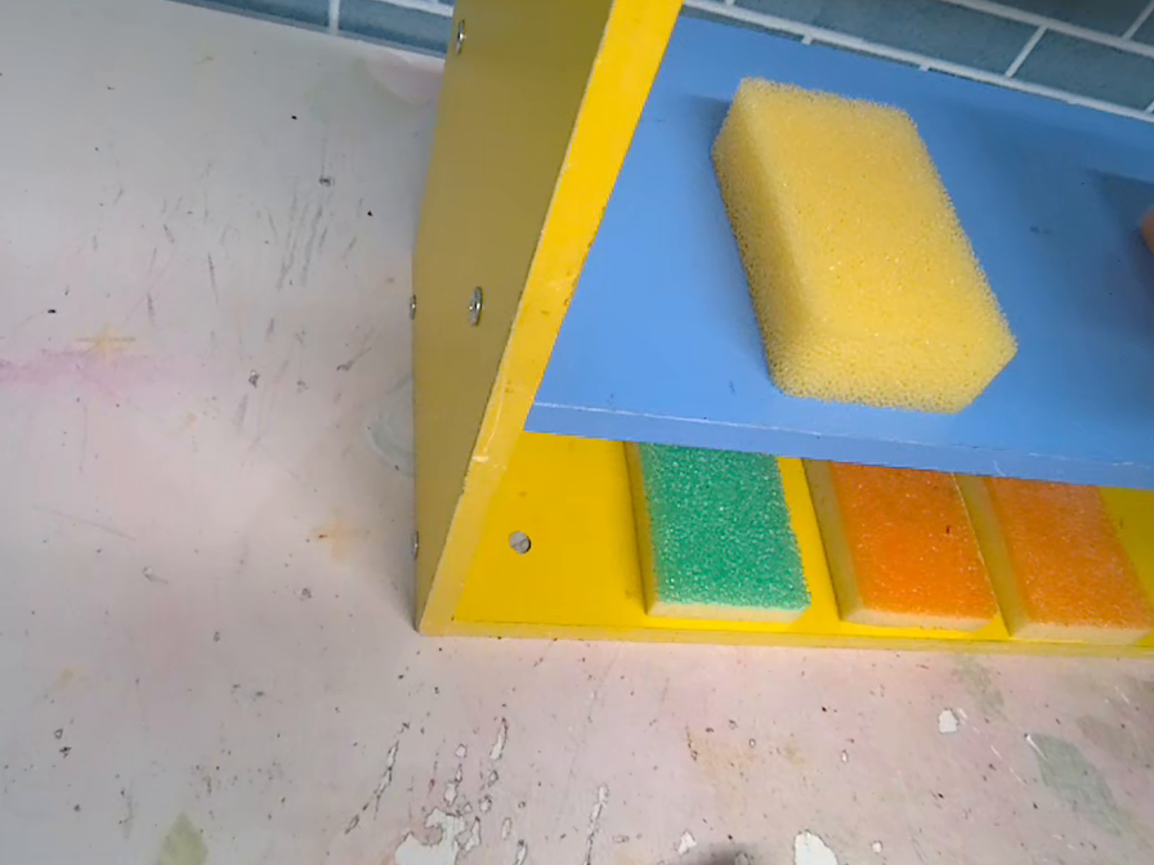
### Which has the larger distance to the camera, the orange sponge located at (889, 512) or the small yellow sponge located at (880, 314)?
the orange sponge

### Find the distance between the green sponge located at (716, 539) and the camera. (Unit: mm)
approx. 376 mm

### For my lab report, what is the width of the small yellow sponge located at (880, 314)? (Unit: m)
approx. 0.071 m

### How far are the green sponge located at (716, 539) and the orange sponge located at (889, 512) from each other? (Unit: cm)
approx. 9.6 cm

